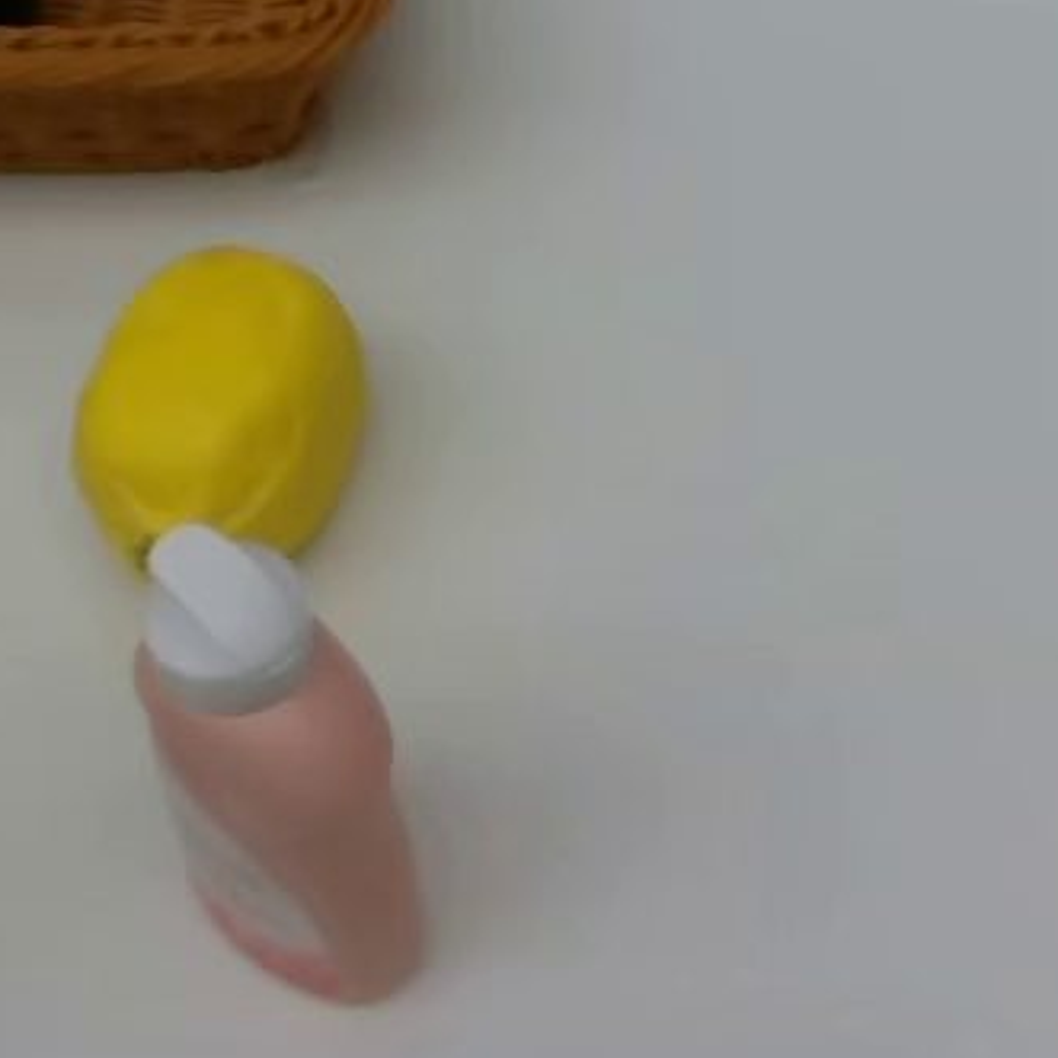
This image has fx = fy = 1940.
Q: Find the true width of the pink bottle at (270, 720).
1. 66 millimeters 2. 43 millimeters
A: 2
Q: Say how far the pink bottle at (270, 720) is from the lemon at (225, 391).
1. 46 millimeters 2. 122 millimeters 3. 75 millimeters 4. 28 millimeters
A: 2
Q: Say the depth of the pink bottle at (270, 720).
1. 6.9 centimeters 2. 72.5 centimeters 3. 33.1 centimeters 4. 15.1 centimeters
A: 3
